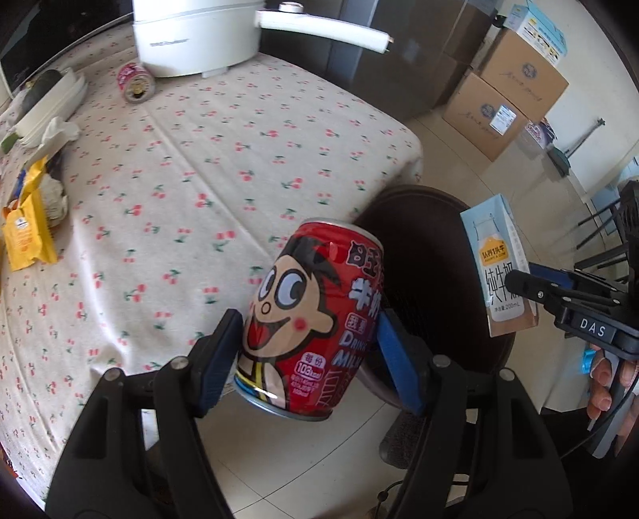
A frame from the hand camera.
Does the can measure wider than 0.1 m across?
No
